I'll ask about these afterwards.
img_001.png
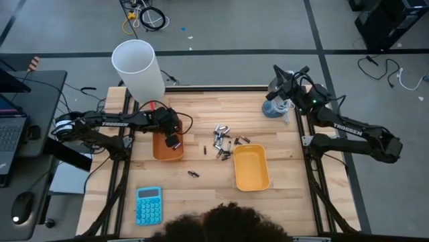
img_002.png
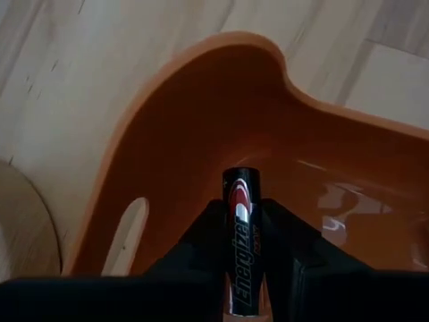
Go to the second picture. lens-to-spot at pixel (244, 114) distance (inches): 4.1
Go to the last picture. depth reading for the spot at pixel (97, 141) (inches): 6.2
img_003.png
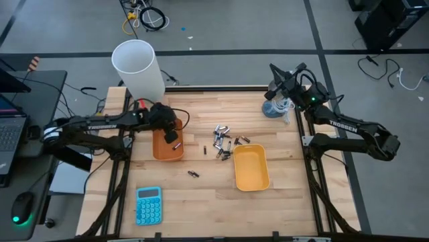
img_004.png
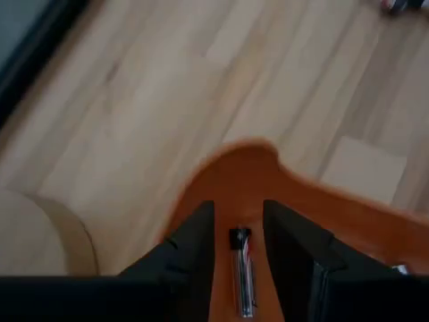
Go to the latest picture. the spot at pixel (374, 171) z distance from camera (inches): 7.3
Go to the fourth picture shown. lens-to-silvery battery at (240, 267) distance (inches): 6.6
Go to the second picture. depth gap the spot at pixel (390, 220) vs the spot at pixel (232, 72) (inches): 2.0
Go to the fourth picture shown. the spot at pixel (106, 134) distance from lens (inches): 8.9
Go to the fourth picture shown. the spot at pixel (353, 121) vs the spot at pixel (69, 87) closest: spot at pixel (353, 121)
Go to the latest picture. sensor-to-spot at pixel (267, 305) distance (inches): 6.6
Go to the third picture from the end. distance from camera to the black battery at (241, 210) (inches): 3.7
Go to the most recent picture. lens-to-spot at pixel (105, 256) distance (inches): 7.8
